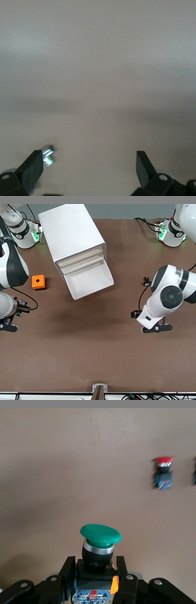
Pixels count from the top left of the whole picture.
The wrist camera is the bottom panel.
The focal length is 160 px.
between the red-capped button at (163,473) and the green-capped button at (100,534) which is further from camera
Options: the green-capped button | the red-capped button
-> the red-capped button
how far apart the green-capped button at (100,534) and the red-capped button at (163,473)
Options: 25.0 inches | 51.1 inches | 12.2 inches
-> 12.2 inches
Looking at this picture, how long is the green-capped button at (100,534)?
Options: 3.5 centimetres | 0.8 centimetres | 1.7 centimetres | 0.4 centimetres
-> 3.5 centimetres
